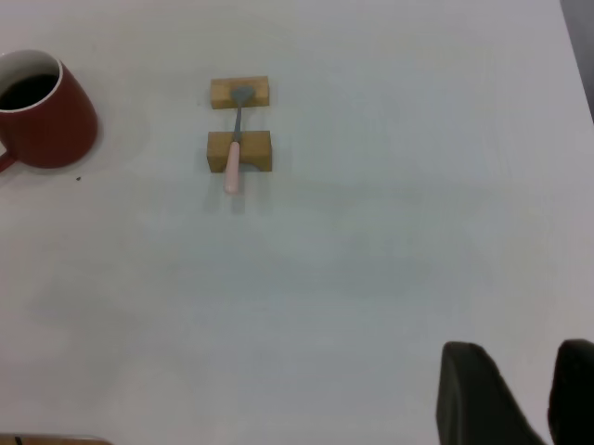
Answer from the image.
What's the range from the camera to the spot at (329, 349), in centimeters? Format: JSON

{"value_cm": 48}

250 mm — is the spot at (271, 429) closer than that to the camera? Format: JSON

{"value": false}

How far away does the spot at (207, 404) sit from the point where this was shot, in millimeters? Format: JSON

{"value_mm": 465}

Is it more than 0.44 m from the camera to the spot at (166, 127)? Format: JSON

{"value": true}

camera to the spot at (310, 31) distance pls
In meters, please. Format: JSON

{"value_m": 0.67}

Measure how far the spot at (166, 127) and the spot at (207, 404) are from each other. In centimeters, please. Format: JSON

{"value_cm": 30}

